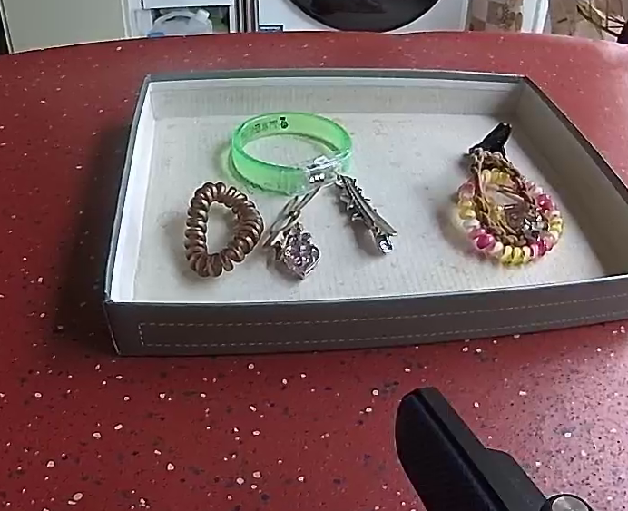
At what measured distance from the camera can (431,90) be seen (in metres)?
0.395

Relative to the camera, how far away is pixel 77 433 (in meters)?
0.202

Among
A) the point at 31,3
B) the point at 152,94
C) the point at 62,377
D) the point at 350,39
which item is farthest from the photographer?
the point at 31,3

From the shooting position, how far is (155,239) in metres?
0.282

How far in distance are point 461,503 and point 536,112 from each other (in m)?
0.360

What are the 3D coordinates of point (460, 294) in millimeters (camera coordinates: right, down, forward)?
(62, 16, 229)

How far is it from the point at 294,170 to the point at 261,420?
14.4 cm

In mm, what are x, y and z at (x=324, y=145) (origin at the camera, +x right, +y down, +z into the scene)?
(8, -70, 358)

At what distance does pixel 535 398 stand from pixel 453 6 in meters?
1.342

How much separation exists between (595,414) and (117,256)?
231 mm

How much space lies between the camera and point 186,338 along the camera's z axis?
0.738 ft

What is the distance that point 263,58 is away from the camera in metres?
0.466

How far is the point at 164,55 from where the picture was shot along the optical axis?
0.463m

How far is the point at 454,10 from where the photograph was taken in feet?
4.430

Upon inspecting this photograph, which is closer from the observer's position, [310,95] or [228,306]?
[228,306]

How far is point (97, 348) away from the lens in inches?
9.17

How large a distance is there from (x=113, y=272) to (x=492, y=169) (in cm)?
22.4

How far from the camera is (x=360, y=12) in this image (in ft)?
4.329

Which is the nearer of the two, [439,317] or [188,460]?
[188,460]

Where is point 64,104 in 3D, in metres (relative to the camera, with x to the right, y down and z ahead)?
(-0.189, -0.118, 0.391)

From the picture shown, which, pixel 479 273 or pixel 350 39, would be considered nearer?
pixel 479 273

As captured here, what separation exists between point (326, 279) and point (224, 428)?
92mm

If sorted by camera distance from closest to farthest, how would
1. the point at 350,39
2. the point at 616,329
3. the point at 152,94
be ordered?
1. the point at 616,329
2. the point at 152,94
3. the point at 350,39
